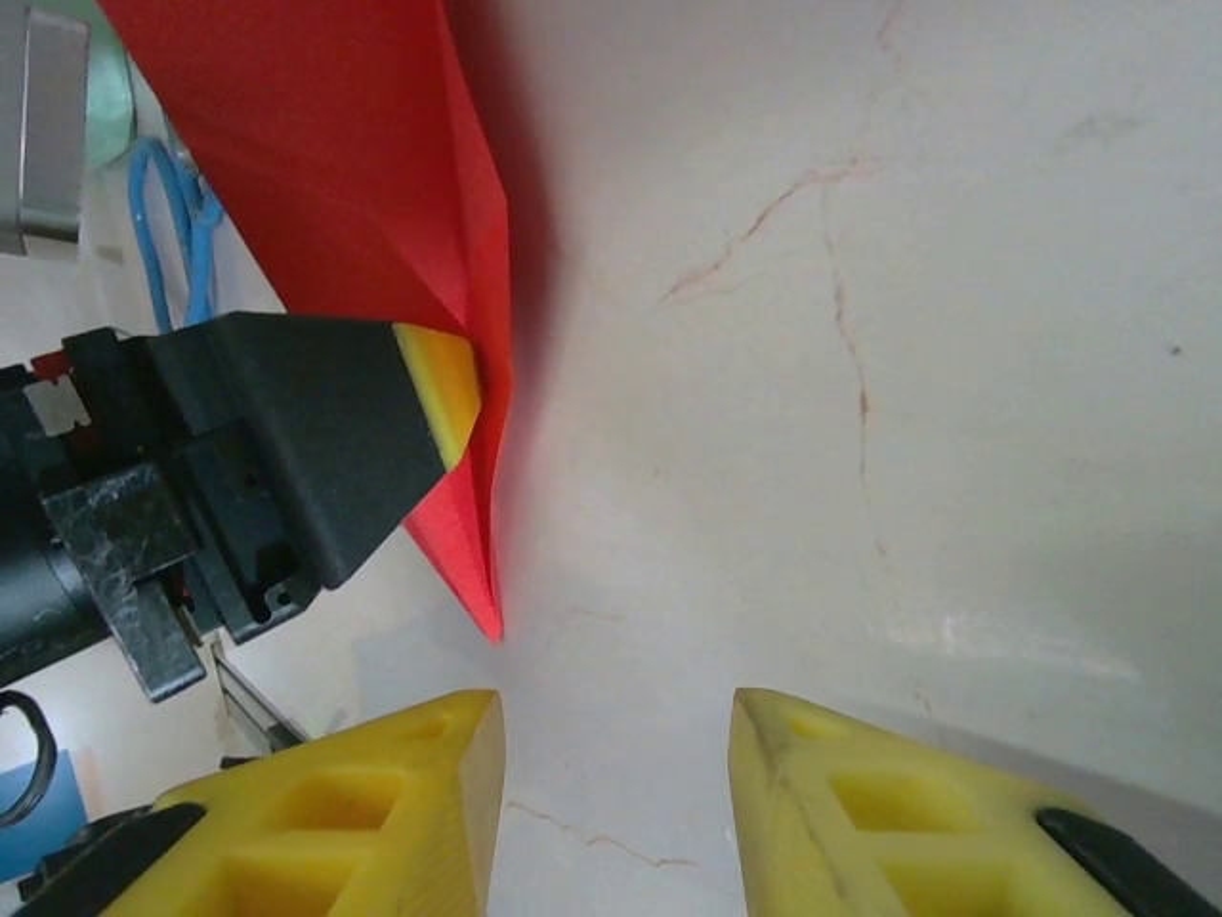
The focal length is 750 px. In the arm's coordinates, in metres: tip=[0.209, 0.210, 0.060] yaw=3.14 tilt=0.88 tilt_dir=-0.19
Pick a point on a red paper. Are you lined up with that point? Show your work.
Red paper: at (350, 234)
Where the gripper would land if lowered straight down: (850, 599)
Error right in the image ≈ -0.119 m
Error up in the image ≈ 0.056 m
Image right, in the arm's axes = (cos(yaw), sin(yaw)) = (cos(3.14), sin(3.14)) = (-1.000, 0.002)
Image up, in the arm's axes = (-sin(yaw), cos(yaw)) = (-0.002, -1.000)
Move = error right × image right + error up × image up = -0.119 × (-1.000, 0.002) + 0.056 × (-0.002, -1.000) = (0.119, -0.056) m
Goal = tip + move = (0.209, 0.210) + (0.119, -0.056) = (0.328, 0.154) m
Length of the move = √(0.119² + (-0.056)²) = 0.132 m
Lined up (within 0.02 m)? 0.132 ≥ 0.02, so no
